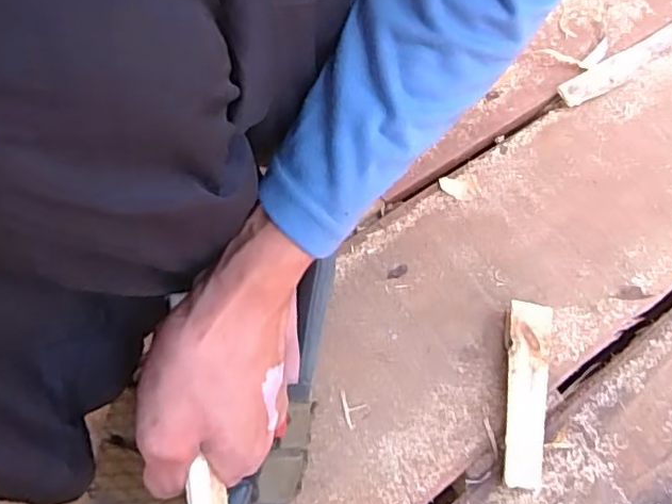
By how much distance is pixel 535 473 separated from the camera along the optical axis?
388 millimetres

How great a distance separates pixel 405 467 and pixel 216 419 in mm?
172

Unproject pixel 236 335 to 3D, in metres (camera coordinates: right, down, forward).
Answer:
(-0.042, 0.036, 0.295)

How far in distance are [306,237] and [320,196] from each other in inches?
0.76

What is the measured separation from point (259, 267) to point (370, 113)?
8.4cm

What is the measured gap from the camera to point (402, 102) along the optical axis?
27.2cm

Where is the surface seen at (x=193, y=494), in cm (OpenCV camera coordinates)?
(-6.3, 11.0, 31.7)

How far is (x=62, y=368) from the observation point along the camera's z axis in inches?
12.26

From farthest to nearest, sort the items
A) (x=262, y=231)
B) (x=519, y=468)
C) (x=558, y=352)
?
(x=558, y=352)
(x=519, y=468)
(x=262, y=231)

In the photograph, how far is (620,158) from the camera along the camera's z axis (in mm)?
507

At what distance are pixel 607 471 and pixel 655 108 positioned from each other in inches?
12.92

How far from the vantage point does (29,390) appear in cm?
28.6

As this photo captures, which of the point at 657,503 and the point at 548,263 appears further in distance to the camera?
the point at 548,263

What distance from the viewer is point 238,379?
0.990 ft

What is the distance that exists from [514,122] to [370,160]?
315 mm

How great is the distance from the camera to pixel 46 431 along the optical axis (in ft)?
0.954

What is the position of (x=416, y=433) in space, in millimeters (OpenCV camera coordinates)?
(57, 120, 431)

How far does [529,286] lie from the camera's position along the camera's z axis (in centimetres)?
46.6

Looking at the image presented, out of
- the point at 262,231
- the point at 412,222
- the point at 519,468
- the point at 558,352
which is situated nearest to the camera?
the point at 262,231

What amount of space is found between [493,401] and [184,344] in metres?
0.237

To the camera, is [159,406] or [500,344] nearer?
[159,406]

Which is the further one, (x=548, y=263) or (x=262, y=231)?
(x=548, y=263)

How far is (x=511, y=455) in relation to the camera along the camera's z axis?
394mm
